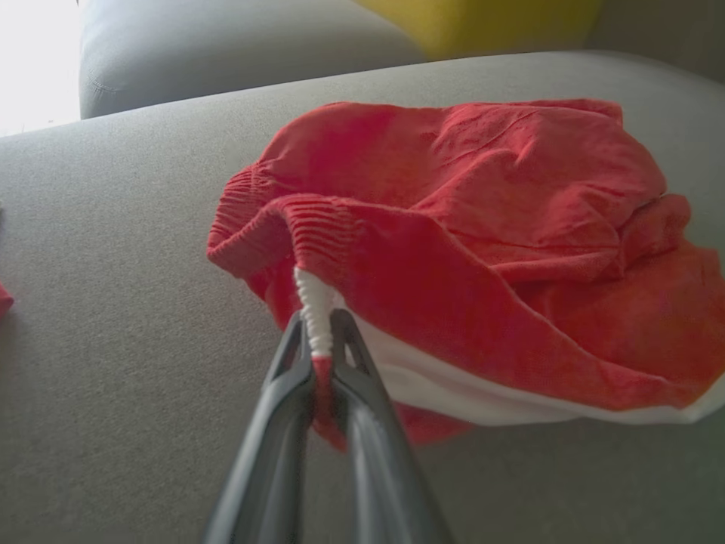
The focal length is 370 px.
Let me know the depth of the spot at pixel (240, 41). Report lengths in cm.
approximately 52.1 centimetres
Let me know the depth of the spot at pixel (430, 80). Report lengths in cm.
approximately 39.9 centimetres
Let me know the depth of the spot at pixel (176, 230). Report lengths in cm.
approximately 21.3 centimetres
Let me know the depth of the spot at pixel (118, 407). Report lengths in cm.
approximately 14.8 centimetres
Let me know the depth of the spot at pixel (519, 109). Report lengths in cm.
approximately 25.5 centimetres
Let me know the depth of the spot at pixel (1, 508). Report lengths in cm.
approximately 12.0 centimetres
